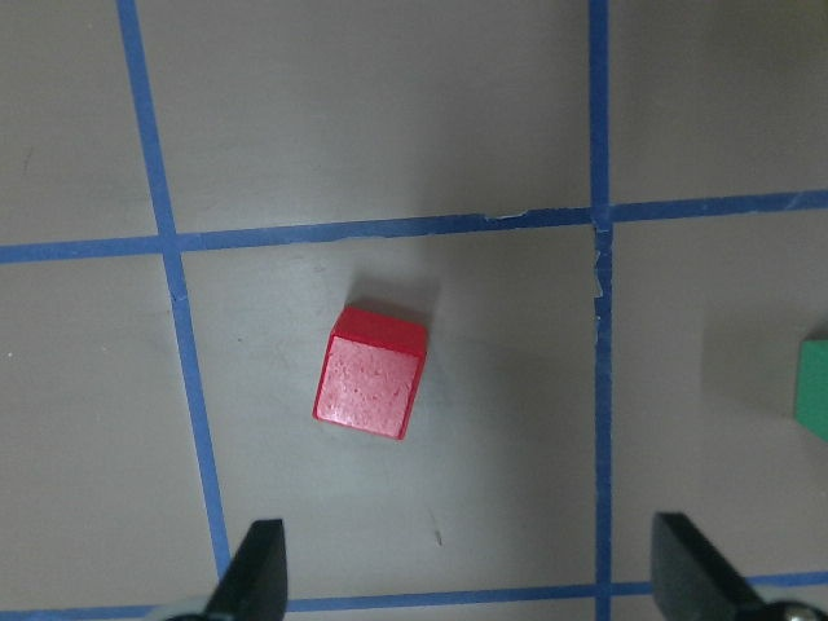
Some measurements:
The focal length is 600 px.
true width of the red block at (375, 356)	4.7 cm
